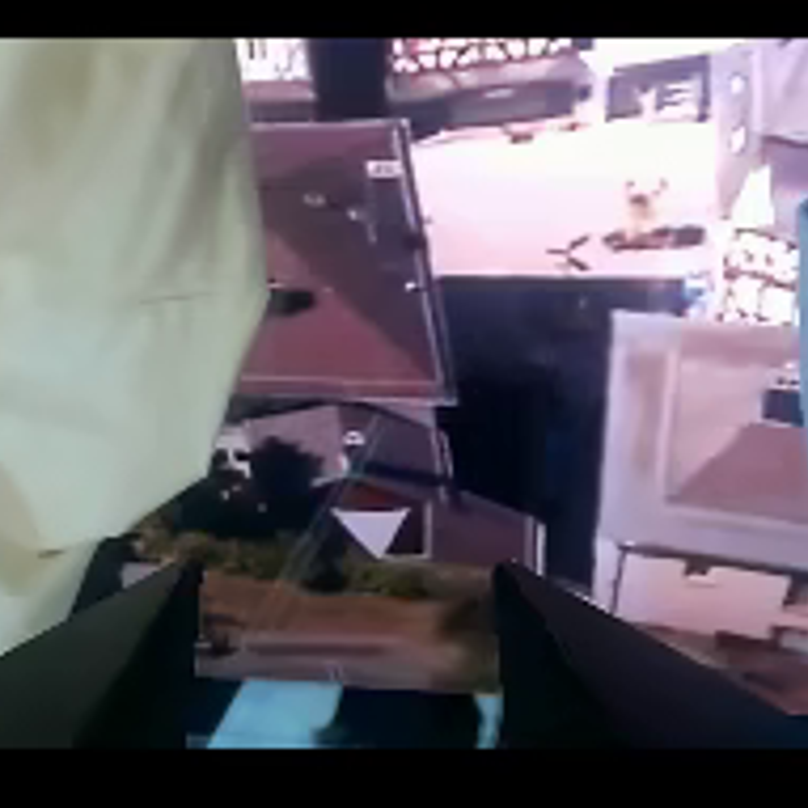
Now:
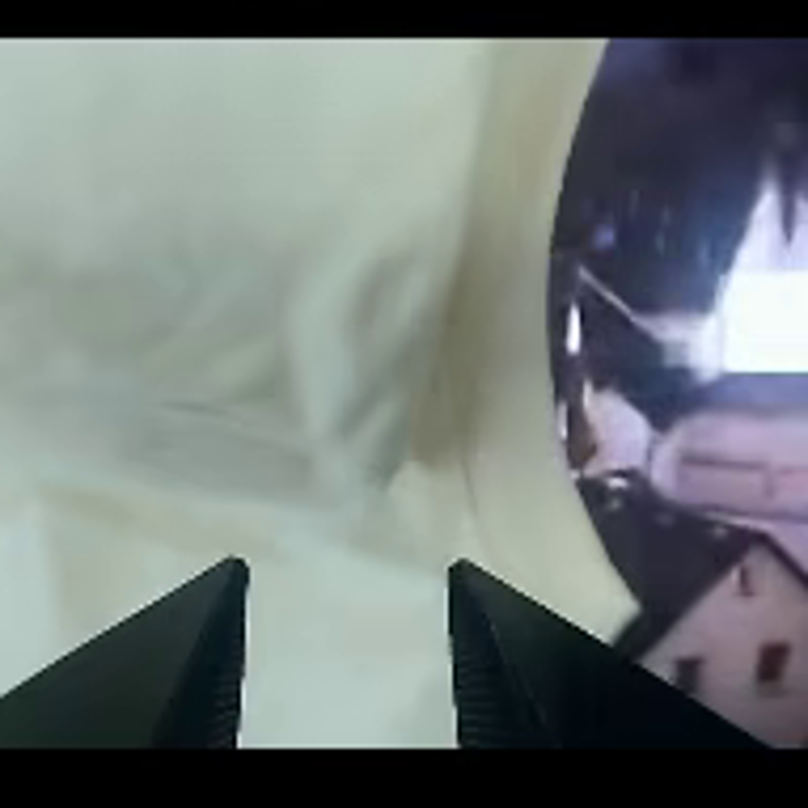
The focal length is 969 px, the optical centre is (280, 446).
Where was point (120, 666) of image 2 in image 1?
on the gripper
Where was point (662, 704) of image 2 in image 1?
on the gripper
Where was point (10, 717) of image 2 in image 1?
on the gripper
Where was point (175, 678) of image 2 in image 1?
on the gripper
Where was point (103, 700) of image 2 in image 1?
on the gripper
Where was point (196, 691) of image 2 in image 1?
on the gripper
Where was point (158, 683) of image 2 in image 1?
on the gripper
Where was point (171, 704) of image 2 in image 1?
on the gripper
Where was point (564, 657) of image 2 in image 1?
on the gripper
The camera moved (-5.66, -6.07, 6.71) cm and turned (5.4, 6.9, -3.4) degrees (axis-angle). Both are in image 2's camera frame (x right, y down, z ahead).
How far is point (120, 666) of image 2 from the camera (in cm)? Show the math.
In image 1: it moves with the camera, so can't triangulate
Depth by eye ≈ 11.9 cm
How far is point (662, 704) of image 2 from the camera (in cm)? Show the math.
In image 1: it moves with the camera, so can't triangulate
Depth by eye ≈ 11.0 cm
